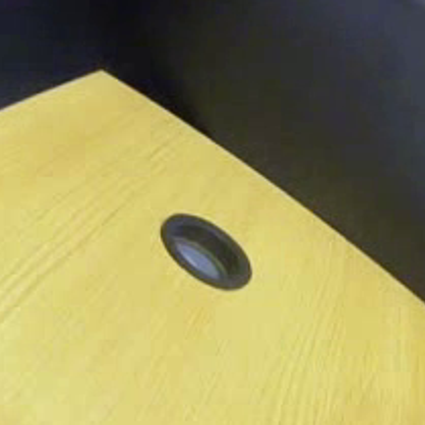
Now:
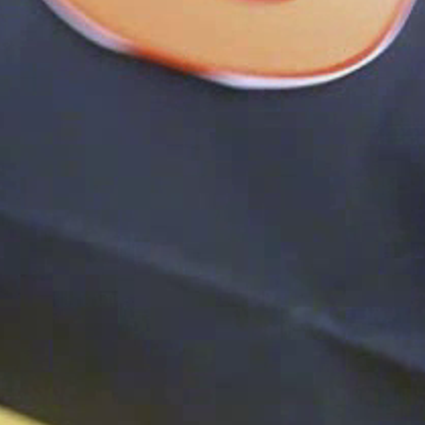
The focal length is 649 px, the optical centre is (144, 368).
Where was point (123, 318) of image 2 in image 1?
[400, 77]
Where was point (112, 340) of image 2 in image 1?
[380, 98]
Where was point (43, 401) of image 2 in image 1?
[269, 149]
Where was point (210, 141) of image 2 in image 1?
out of view
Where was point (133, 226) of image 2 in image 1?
out of view
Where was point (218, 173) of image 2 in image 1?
out of view
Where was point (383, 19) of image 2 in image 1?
out of view
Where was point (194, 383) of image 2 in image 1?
out of view
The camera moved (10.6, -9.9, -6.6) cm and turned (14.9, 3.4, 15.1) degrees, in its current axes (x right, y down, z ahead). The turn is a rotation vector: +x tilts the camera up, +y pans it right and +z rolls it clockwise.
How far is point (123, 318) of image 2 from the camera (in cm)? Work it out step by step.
Same point in image 1: (400, 77)
Lens distortion: too large to triangulate
Depth by eye ≈ 46.2 cm
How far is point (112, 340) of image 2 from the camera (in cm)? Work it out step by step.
Same point in image 1: (380, 98)
Lens distortion: too large to triangulate
Depth by eye ≈ 47.1 cm
